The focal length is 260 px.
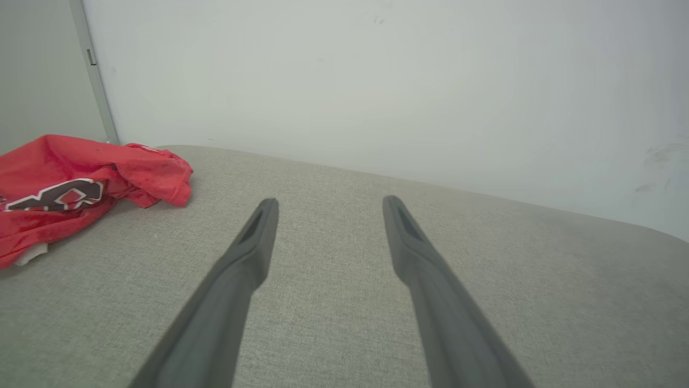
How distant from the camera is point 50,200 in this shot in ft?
0.788

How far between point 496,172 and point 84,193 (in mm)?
764

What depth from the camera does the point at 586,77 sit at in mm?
534

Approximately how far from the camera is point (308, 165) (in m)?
0.485

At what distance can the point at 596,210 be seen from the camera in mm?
680

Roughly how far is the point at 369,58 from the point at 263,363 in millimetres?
562

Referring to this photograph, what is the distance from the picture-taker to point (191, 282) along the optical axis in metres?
0.236

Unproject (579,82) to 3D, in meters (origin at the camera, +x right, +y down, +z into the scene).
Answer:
(0.503, -0.221, 0.541)

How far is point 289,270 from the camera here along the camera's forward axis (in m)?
0.262

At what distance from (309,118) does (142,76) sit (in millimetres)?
427

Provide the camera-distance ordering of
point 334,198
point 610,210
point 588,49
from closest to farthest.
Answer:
point 334,198 → point 588,49 → point 610,210

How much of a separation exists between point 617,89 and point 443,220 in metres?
0.540

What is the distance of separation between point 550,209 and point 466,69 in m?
0.324

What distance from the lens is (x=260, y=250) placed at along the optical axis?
82 millimetres

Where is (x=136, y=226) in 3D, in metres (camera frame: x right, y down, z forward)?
(-0.230, 0.046, 0.285)

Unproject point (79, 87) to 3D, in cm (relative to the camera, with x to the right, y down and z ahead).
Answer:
(-62.6, -23.3, 59.0)

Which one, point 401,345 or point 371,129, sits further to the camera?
point 371,129

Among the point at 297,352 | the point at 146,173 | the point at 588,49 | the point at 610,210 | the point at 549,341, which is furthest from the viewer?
the point at 610,210

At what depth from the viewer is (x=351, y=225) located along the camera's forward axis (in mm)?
334

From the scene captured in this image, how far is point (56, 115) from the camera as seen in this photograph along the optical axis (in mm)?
551

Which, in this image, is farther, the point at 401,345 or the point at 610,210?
the point at 610,210

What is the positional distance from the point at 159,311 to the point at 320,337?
0.134m

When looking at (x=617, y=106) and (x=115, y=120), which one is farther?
(x=115, y=120)
